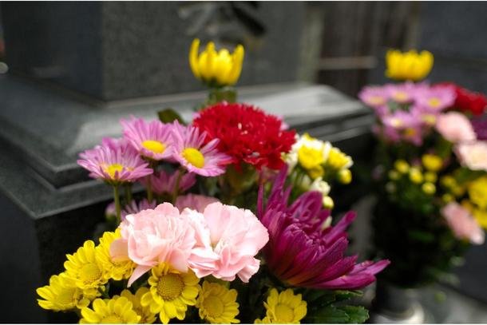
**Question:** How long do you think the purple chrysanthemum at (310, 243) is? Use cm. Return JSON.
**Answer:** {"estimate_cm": 9.3}

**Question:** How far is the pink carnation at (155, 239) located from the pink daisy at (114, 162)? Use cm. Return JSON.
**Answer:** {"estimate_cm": 10.9}

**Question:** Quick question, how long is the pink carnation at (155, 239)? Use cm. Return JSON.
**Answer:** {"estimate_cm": 5.3}

